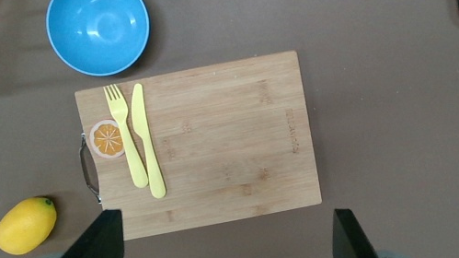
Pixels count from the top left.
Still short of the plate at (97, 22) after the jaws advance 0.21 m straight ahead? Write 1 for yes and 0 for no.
1

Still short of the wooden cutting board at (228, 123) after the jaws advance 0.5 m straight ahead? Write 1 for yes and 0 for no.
0

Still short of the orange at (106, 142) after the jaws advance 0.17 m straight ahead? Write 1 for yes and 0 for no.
1

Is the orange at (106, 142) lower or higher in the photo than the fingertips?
higher

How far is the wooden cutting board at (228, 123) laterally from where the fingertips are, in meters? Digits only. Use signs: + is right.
-0.024

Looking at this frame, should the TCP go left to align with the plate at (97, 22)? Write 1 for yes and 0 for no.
1

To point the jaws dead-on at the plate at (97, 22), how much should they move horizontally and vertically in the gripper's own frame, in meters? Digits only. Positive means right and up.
-0.209, 0.117

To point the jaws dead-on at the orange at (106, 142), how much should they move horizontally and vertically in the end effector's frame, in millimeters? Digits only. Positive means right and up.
-203, -57

